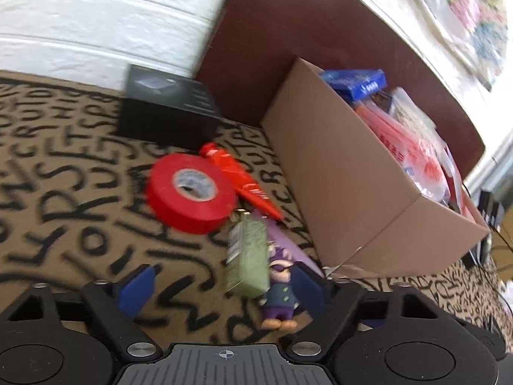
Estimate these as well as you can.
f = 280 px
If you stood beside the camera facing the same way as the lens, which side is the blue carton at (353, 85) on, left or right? right
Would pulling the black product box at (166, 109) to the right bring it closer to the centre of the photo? yes
